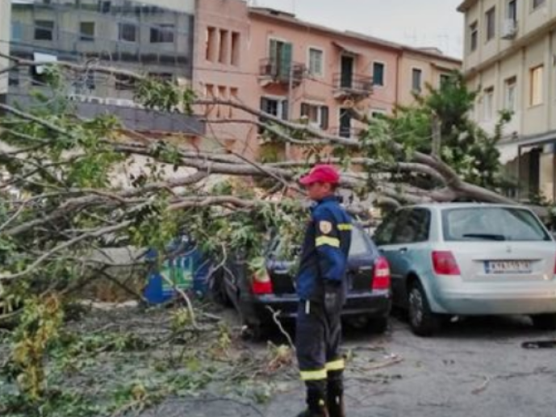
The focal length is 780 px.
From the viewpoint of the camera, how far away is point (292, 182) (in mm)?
9983

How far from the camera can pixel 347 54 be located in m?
48.8

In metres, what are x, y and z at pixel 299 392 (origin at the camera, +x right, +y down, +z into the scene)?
(0.18, 1.50, 6.33)

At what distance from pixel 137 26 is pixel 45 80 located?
1099 inches

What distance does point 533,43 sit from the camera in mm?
28198

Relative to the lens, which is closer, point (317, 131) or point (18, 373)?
point (18, 373)

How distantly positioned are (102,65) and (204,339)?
4126 mm

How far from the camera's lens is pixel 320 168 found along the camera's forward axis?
557 centimetres

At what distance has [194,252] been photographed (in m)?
9.08

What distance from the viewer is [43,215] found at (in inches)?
348

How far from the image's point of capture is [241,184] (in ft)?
34.2

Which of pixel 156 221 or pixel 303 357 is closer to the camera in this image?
pixel 303 357

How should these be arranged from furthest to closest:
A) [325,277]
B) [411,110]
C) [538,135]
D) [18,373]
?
1. [538,135]
2. [411,110]
3. [18,373]
4. [325,277]

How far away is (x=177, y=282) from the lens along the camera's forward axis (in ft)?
29.9

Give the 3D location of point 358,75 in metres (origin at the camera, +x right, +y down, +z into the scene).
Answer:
(5.18, -8.54, 49.62)

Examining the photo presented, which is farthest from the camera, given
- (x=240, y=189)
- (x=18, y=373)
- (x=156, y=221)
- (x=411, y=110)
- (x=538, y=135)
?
(x=538, y=135)

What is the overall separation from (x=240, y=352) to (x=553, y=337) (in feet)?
11.8

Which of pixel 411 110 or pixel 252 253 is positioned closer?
pixel 252 253

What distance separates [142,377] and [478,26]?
31.4 meters

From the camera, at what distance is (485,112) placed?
34281 millimetres

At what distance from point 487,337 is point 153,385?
162 inches

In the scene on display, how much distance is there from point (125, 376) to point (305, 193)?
3595 mm

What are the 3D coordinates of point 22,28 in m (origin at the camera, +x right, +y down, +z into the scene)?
(-10.57, -7.47, 32.67)
